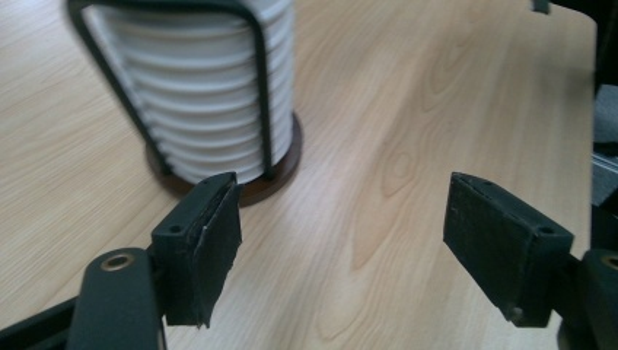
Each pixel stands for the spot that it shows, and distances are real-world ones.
* **point (325, 250) ↔ point (6, 142) distance:** 0.229 m
* **point (102, 94) ↔ point (417, 270) distance:** 0.265 m
* **point (295, 164) ↔ point (231, 299) distance:** 0.093 m
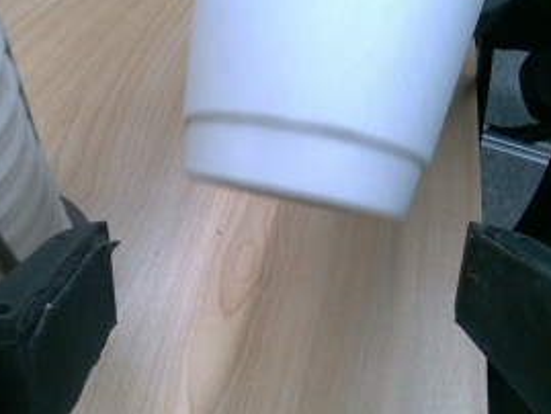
* **point (5, 99) ↔ point (353, 355) distance:** 0.182 m
* **point (248, 195) ↔ point (295, 310) distance:** 0.075 m
* **point (248, 171) ↔ point (78, 42) distance:** 0.279 m
